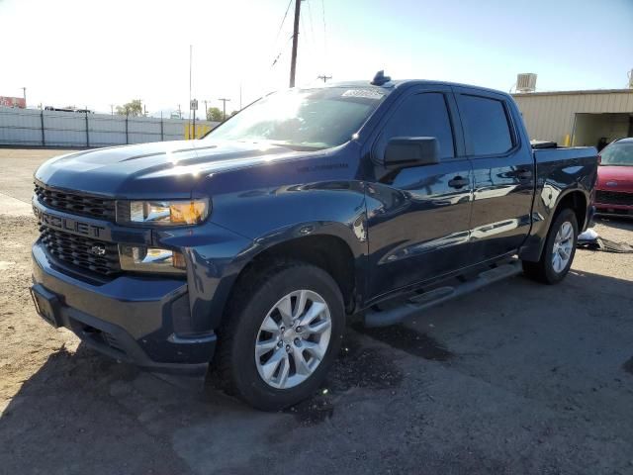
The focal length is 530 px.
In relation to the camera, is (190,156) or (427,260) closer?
(190,156)

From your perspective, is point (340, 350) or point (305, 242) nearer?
point (305, 242)

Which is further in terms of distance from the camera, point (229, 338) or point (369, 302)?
point (369, 302)

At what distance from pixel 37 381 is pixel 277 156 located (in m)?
2.04

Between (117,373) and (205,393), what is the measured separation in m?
0.63

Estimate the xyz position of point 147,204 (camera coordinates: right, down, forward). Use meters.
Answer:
(-0.80, -0.16, 2.48)

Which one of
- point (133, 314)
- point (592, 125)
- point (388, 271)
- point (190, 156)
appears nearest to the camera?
point (133, 314)

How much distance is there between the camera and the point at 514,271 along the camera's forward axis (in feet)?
16.2

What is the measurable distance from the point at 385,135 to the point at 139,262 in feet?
5.87

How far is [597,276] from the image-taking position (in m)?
6.22

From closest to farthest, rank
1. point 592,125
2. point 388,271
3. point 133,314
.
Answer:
1. point 133,314
2. point 388,271
3. point 592,125

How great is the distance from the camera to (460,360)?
382 cm

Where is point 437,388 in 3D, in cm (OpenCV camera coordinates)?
(78, 97, 337)

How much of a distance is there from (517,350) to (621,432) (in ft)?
3.71

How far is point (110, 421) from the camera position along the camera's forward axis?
2.88m

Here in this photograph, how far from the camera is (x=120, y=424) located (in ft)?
9.36

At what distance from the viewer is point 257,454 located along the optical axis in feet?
8.66

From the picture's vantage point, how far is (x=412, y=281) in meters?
3.79

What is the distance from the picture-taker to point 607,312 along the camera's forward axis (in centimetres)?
498

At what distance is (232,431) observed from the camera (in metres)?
2.83

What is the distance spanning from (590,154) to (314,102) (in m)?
3.66

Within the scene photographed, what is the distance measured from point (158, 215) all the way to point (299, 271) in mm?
830

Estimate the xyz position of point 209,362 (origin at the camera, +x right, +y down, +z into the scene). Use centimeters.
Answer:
(-54, 63, 265)
